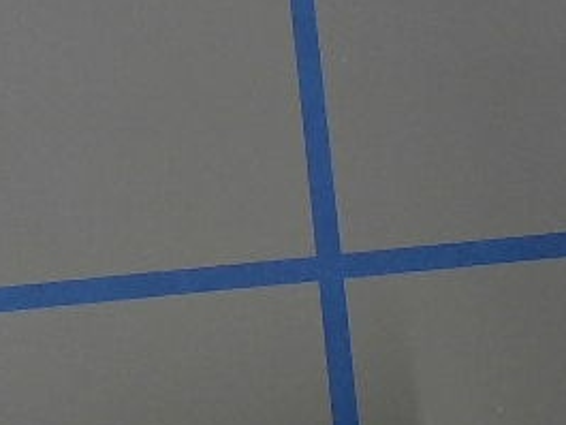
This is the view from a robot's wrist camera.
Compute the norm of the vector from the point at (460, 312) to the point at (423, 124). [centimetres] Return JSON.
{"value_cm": 7.6}

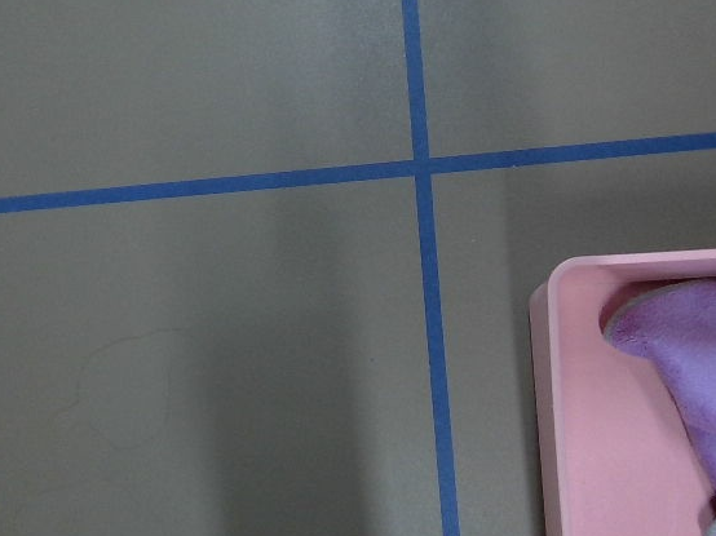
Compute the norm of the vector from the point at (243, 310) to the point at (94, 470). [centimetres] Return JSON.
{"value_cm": 13.9}

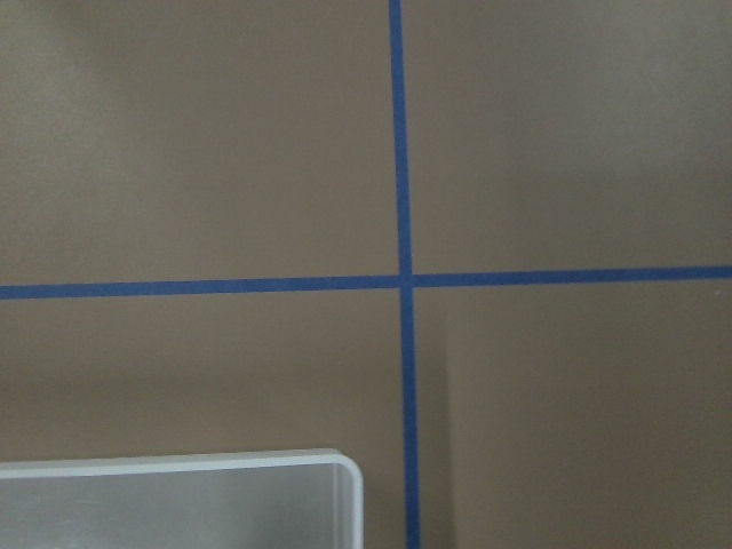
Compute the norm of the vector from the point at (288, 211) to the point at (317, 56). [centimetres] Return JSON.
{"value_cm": 13.0}

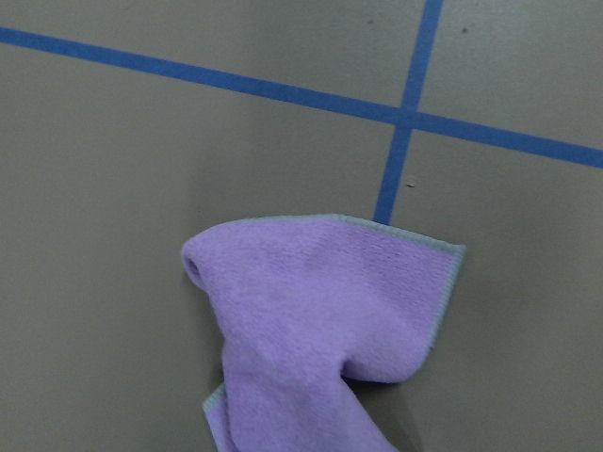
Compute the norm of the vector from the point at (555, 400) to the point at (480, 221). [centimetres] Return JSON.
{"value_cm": 10.9}

